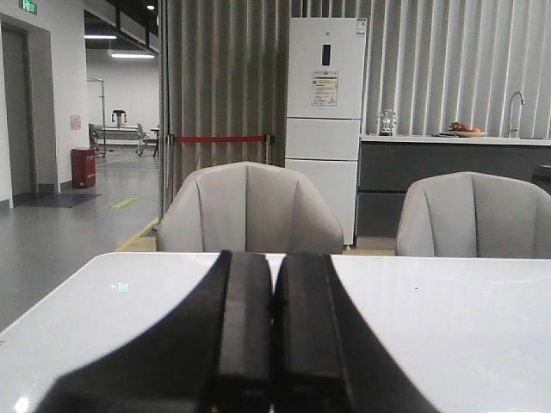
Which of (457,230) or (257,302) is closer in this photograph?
(257,302)

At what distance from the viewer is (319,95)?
3.337m

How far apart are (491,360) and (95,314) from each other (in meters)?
0.546

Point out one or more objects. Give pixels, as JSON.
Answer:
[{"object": "white fridge", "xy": [326, 120]}]

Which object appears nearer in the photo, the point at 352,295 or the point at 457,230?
the point at 352,295

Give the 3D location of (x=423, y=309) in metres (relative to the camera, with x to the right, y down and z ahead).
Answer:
(0.232, 0.193, 0.671)

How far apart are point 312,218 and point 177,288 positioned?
51.4cm

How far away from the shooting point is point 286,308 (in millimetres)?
90

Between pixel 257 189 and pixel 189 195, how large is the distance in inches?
7.76

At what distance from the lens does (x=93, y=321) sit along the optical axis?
1.996 feet

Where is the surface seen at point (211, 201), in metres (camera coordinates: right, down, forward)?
(-0.183, 0.040, 1.188)

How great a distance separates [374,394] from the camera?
0.223 feet

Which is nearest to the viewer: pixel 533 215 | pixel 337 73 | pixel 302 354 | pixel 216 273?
pixel 302 354

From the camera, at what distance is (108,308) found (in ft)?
2.133

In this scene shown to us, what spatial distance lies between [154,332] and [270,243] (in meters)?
1.132

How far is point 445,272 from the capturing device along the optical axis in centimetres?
84.5

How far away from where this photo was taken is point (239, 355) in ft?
0.249

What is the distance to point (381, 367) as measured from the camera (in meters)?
0.074
